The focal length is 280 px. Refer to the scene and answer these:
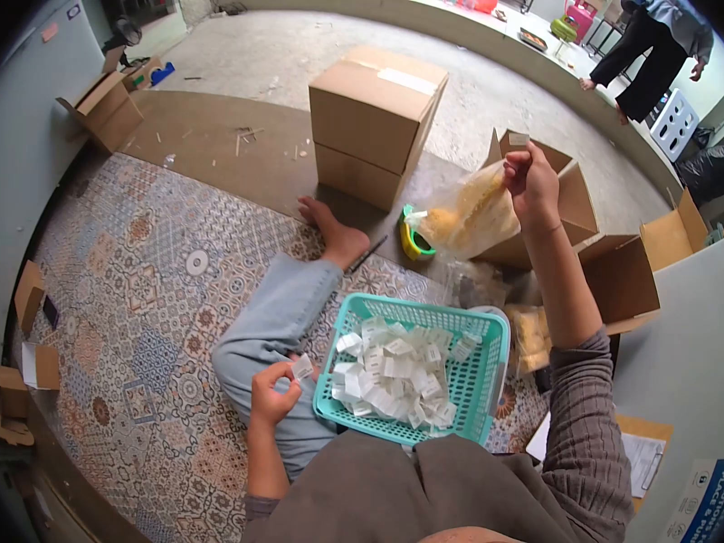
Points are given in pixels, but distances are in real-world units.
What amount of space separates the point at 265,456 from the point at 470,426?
36.7 centimetres

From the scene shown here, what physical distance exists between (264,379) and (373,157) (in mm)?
464

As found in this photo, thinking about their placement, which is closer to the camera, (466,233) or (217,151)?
(466,233)

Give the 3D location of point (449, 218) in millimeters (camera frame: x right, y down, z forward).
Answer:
(114, -71, 350)

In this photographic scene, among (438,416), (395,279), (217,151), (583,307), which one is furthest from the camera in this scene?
(217,151)

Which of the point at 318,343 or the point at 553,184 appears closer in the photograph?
the point at 553,184

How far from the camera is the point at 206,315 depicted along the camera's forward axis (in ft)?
2.083

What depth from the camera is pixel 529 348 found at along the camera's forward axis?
0.571 meters

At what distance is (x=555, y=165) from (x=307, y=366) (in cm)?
73.7

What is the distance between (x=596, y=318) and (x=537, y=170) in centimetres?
19.3

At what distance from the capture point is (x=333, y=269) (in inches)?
24.74

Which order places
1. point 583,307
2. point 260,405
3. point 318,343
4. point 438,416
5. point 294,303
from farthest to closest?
1. point 318,343
2. point 294,303
3. point 438,416
4. point 260,405
5. point 583,307

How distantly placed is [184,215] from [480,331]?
2.818ft

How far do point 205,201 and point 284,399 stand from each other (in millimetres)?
673

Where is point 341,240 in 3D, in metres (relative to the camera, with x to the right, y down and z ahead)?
(-0.049, -0.073, 0.650)

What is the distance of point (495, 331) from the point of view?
17.76 inches

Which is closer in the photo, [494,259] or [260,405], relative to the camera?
[260,405]

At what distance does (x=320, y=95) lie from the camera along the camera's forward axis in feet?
1.502

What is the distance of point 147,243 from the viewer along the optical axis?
66.9 cm

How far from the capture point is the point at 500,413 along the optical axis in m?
0.599

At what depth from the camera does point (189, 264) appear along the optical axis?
66.8 centimetres

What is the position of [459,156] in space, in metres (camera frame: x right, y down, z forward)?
(0.350, -0.423, 0.909)

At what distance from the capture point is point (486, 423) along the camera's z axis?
0.358m
